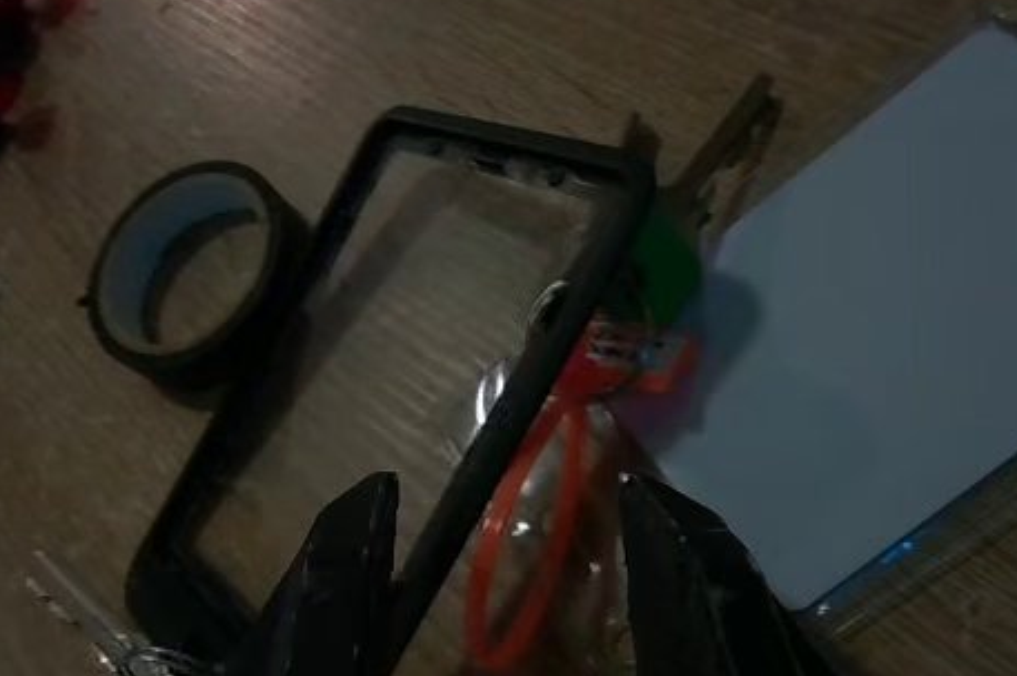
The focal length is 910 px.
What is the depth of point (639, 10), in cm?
17.9
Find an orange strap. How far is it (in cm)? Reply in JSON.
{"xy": [492, 654], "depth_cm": 14.2}
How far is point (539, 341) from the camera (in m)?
0.133
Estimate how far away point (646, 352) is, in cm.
14.5
